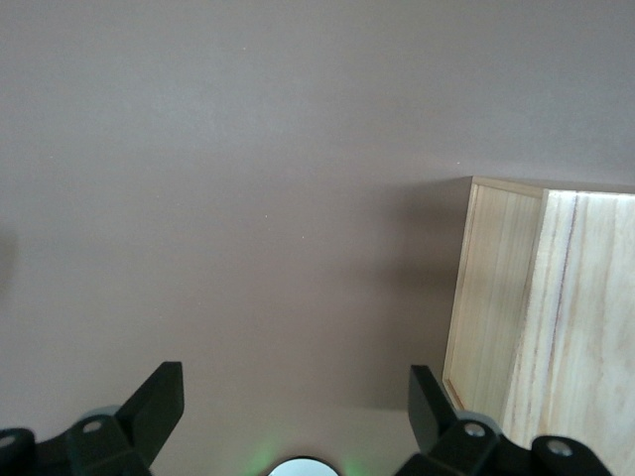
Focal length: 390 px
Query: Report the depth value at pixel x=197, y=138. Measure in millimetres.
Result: Pixel x=197, y=138 sits about 582mm away.
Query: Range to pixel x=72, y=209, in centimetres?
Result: Somewhere near 61.4cm.
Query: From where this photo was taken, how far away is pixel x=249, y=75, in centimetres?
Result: Its depth is about 56.0cm.
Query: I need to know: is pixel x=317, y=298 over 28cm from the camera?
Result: Yes.
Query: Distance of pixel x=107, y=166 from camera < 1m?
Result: Yes.
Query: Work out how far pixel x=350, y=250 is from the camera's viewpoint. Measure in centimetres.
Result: 61.3cm, roughly.
